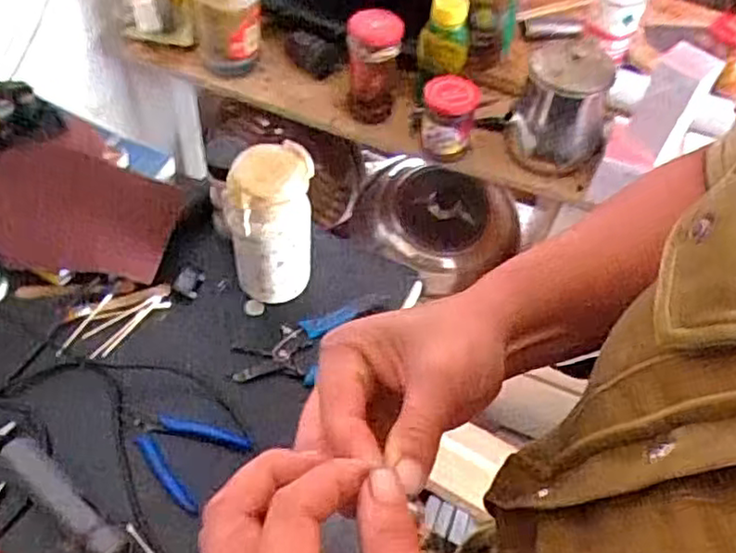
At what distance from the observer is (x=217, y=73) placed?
1036 millimetres

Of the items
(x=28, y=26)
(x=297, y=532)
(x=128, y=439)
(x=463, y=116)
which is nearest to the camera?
(x=297, y=532)

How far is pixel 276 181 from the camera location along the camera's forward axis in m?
0.649

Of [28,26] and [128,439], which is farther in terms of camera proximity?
[28,26]

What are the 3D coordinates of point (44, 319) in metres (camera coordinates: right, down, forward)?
(-0.362, 0.048, 0.751)

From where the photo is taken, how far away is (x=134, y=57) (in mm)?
1134

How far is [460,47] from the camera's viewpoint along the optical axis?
964mm

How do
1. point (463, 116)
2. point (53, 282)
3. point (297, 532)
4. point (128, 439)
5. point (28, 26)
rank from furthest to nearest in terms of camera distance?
point (28, 26)
point (463, 116)
point (53, 282)
point (128, 439)
point (297, 532)

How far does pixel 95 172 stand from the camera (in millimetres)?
818

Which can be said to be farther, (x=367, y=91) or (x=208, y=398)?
(x=367, y=91)

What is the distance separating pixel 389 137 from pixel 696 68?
0.431 metres

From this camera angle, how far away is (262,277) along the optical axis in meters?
0.724

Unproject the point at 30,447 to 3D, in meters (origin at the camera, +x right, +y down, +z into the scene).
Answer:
(-0.305, 0.154, 0.605)

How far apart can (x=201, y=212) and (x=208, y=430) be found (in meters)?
0.286

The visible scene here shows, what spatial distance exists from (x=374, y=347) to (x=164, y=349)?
468 millimetres

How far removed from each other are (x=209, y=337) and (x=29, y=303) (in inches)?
8.33

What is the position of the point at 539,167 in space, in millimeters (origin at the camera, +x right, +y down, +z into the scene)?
(246, -157, 966)

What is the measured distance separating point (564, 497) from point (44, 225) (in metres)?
0.723

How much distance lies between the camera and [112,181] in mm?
815

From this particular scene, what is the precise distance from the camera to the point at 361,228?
1.391 m

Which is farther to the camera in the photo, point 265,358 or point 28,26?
point 28,26

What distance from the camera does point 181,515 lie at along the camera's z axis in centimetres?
60.6

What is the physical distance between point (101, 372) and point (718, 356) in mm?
613
